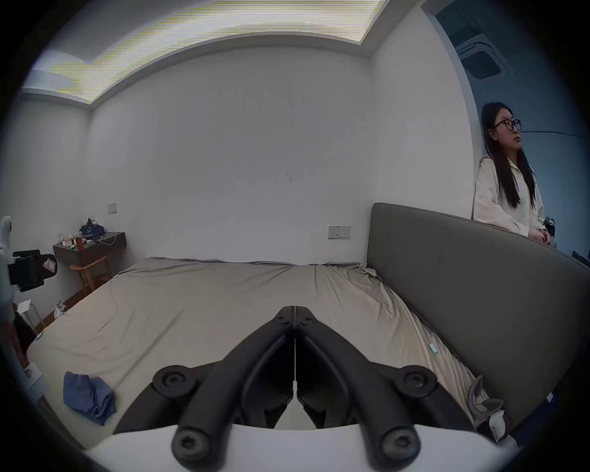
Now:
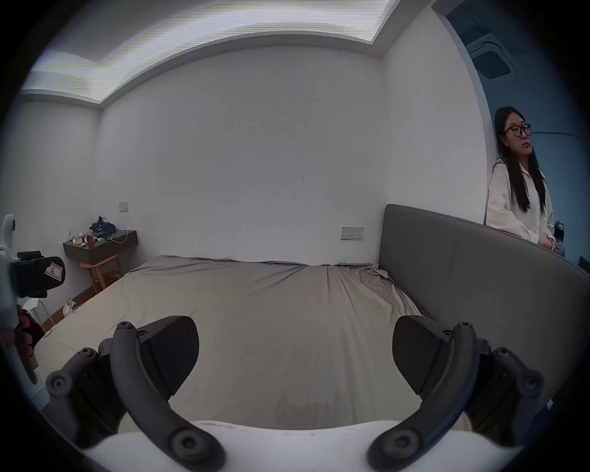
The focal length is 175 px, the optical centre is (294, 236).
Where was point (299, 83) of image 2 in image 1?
[286, 83]
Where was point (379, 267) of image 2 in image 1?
[367, 266]
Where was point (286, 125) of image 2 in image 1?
[273, 125]
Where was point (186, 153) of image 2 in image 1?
[173, 154]
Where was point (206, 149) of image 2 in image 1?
[194, 150]
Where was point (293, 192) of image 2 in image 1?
[279, 192]
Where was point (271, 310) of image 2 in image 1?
[258, 310]
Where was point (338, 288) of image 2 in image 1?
[326, 287]
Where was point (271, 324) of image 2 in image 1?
[258, 324]
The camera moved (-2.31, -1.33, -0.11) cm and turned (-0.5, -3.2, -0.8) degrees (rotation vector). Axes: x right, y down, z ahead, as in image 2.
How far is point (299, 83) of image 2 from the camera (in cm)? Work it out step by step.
Match in image 1: (286, 83)
Lens distortion: too large to triangulate
Depth ≈ 99.1 cm
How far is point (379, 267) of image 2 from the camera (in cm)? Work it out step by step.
Match in image 1: (367, 266)
Lens distortion: too large to triangulate
Depth ≈ 129.3 cm
